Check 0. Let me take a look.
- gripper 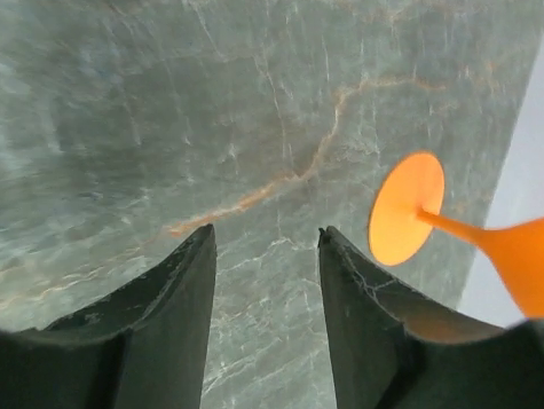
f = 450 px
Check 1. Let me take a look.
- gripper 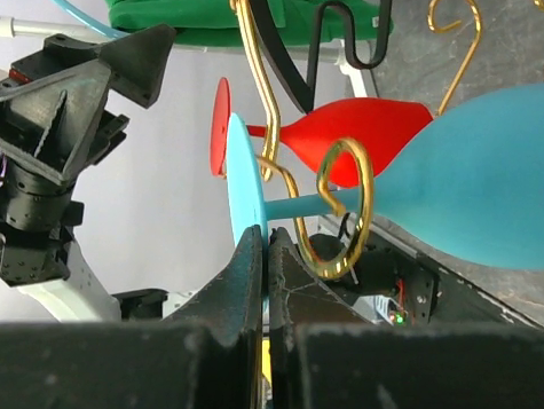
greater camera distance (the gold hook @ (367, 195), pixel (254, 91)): pixel (254, 91)
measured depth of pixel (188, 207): 33 inches
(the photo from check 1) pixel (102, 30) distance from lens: 17 inches
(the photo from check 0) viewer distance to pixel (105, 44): 5 inches
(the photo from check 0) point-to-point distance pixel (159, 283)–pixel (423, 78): 8 inches
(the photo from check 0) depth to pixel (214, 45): 6 inches
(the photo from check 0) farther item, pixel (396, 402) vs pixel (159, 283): pixel (159, 283)
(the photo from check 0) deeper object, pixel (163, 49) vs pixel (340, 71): pixel (340, 71)
